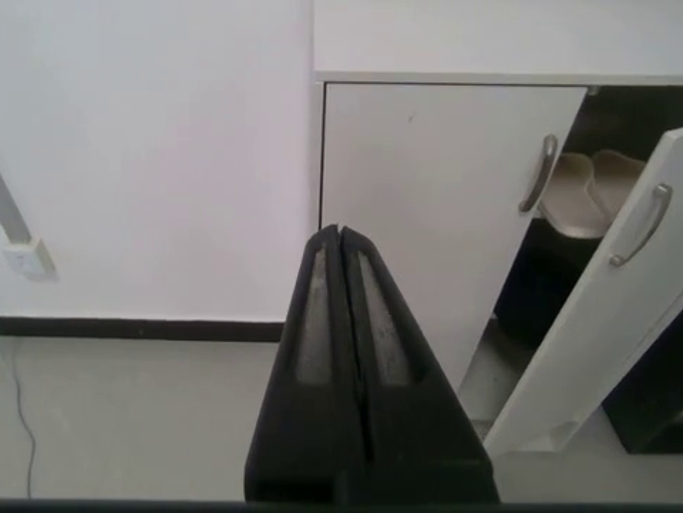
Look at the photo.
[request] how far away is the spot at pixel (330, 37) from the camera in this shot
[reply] Approximately 43.5 cm.
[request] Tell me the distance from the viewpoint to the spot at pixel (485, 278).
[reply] Approximately 58.0 cm.
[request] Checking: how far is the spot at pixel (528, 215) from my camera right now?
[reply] Approximately 51.5 cm.
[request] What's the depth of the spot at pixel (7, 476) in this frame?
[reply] Approximately 81.8 cm.
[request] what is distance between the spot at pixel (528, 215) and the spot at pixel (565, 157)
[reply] Approximately 16.0 cm.
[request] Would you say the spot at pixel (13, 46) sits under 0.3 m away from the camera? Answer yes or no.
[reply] No.
